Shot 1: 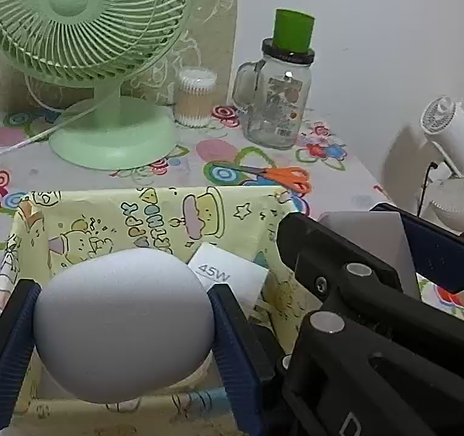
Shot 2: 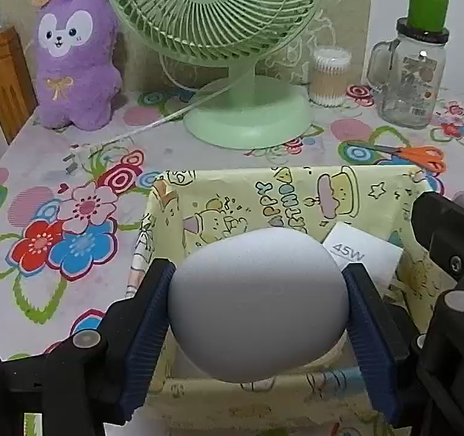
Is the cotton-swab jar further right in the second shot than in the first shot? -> yes
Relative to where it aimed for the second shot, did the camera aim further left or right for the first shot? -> right
